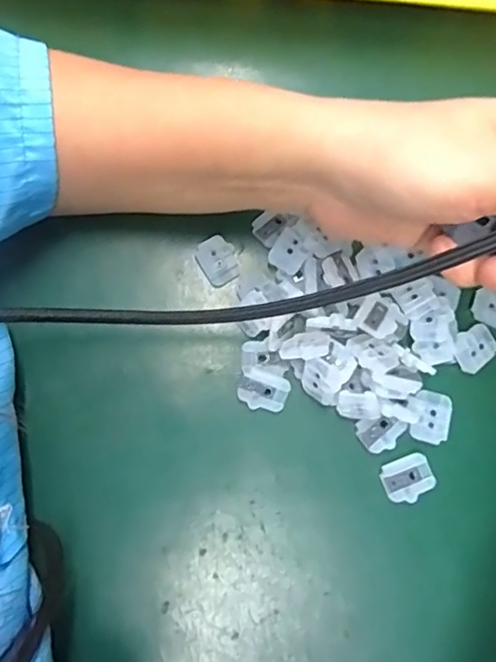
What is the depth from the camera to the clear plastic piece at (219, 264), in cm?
26.4
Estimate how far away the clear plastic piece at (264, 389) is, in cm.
24.9
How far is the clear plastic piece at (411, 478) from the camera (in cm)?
24.0
